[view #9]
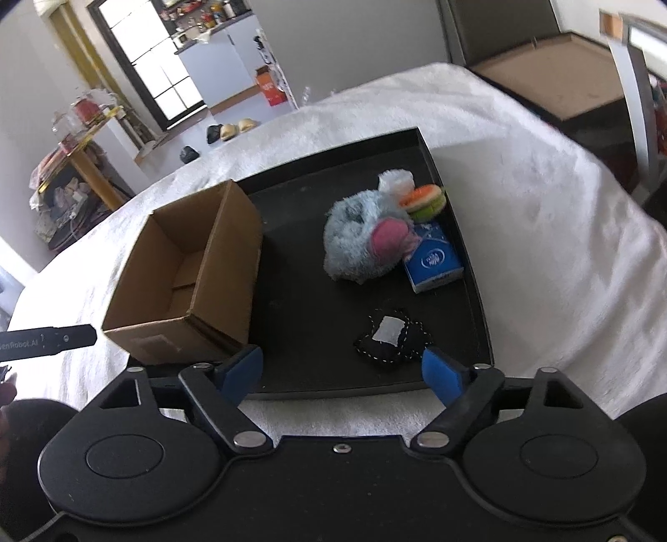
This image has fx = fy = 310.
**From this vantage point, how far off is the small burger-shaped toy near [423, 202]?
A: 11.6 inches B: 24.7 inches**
A: 11.6 inches

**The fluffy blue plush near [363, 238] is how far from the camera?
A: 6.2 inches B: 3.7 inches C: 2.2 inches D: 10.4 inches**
D: 10.4 inches

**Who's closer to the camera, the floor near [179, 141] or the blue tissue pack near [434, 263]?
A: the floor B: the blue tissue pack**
B: the blue tissue pack

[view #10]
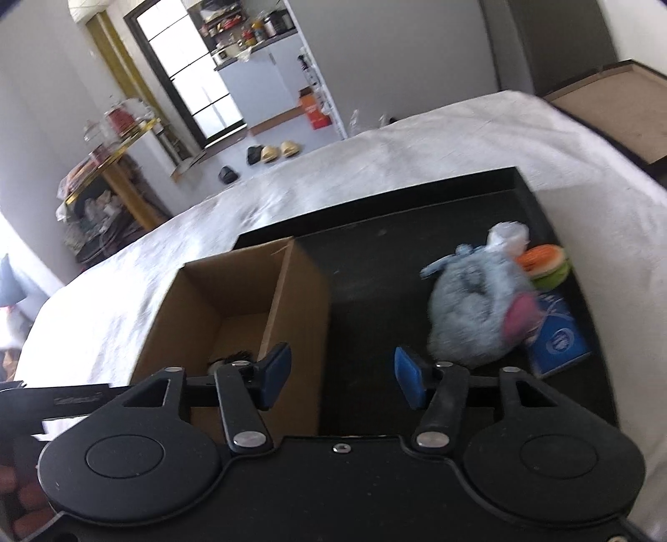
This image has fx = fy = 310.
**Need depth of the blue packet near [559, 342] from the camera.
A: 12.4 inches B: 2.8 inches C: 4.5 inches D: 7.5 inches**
D: 7.5 inches

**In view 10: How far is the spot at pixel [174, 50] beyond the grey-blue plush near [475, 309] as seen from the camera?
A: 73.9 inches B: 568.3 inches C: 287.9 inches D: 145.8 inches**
A: 73.9 inches

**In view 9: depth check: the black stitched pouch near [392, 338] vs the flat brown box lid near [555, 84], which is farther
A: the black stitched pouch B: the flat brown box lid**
B: the flat brown box lid

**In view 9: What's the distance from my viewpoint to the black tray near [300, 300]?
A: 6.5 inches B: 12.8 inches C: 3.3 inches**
B: 12.8 inches

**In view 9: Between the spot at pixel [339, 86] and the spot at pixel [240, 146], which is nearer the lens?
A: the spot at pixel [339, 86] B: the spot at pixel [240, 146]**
B: the spot at pixel [240, 146]

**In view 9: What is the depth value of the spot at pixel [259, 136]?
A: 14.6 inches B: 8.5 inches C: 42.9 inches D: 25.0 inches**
D: 25.0 inches

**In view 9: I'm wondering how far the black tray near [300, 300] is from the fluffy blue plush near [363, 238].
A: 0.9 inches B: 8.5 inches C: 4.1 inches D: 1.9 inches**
C: 4.1 inches

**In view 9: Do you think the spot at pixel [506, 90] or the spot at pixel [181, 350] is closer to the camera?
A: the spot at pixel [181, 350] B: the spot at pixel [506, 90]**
A: the spot at pixel [181, 350]

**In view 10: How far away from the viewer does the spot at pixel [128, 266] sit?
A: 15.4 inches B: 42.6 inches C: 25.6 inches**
C: 25.6 inches

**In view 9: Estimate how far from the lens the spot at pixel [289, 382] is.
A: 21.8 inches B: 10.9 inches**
B: 10.9 inches

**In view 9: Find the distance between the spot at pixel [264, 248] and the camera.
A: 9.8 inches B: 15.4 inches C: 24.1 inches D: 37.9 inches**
B: 15.4 inches

